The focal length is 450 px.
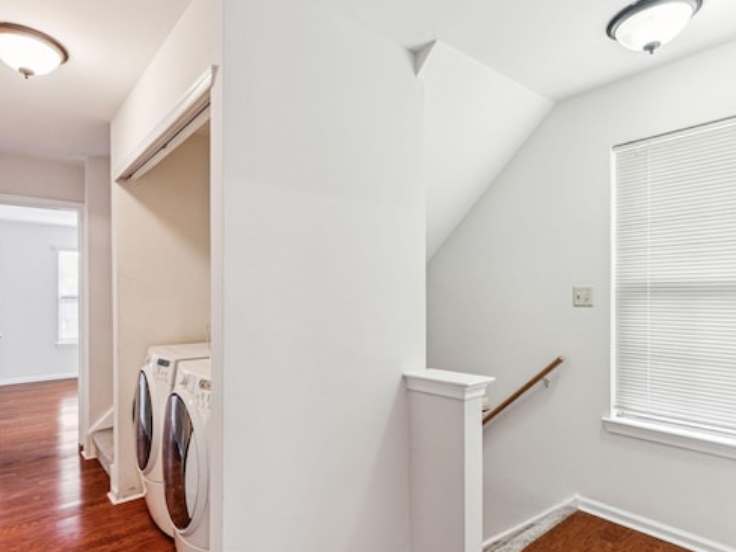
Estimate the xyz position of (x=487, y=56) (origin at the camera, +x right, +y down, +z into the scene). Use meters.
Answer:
(0.55, -1.03, 2.17)

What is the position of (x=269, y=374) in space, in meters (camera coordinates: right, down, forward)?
(-0.35, 0.34, 1.52)

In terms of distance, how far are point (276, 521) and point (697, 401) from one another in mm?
2081

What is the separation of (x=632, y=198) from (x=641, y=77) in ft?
2.01

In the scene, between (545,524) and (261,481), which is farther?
(545,524)

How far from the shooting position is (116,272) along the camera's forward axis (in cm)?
258

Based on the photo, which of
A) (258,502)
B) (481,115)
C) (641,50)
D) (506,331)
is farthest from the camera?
(506,331)

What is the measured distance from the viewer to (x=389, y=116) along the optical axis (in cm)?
197

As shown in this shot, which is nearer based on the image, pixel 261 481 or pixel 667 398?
pixel 261 481

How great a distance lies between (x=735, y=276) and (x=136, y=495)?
11.2 ft

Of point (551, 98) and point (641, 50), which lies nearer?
point (641, 50)

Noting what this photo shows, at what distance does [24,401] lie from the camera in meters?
4.91

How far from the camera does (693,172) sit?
2.29 m

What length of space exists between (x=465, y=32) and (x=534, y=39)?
1.09ft

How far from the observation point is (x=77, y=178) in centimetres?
358

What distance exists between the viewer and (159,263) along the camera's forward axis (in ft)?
9.06

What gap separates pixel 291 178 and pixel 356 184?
316 millimetres

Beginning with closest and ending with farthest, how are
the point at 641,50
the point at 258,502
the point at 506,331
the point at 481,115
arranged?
the point at 258,502, the point at 641,50, the point at 481,115, the point at 506,331

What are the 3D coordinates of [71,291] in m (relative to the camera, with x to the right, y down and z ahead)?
(-4.56, 0.25, 6.57)

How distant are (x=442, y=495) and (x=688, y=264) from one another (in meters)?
1.65

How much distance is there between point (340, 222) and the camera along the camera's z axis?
176 centimetres

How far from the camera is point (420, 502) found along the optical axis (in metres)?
1.91

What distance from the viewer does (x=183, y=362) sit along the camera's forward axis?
208 cm
